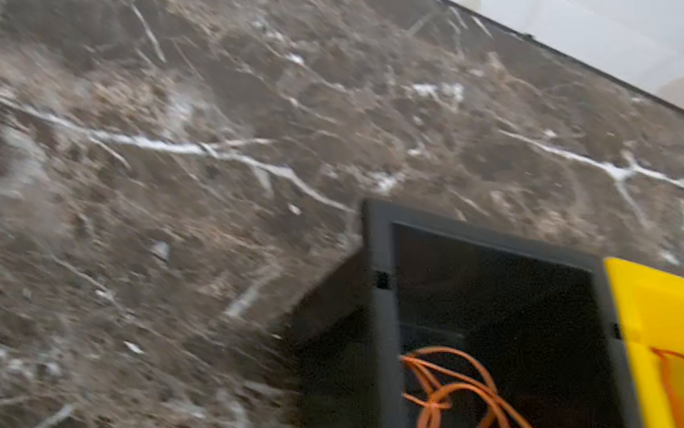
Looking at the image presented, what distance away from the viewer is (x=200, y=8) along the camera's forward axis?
0.35 metres

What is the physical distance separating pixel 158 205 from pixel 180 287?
43 millimetres

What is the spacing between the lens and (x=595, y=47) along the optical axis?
0.58 meters

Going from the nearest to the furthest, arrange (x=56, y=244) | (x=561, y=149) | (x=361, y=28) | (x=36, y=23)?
(x=56, y=244)
(x=36, y=23)
(x=361, y=28)
(x=561, y=149)

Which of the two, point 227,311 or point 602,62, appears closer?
point 227,311

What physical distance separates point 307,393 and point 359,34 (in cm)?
24.9

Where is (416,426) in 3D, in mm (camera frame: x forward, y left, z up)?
(279, -34, -98)

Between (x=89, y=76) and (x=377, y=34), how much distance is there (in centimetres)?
21.2

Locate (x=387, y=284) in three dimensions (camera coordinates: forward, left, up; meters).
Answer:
(0.213, -0.014, -0.025)

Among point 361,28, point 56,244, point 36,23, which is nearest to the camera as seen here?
point 56,244

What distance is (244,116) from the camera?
0.33 metres

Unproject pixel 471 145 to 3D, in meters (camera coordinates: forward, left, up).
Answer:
(0.414, -0.078, 0.039)

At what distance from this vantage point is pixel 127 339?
227 mm

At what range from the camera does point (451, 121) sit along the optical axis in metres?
0.42

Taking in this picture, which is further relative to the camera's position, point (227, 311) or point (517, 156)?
point (517, 156)

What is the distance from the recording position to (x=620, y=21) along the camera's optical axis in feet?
1.84

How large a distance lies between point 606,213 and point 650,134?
0.11 m

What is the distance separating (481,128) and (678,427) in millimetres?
202

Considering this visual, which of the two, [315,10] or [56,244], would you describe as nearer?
[56,244]

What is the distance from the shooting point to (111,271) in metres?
0.24

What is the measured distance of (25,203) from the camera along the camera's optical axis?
0.758 ft

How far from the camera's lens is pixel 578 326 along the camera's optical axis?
0.27 metres
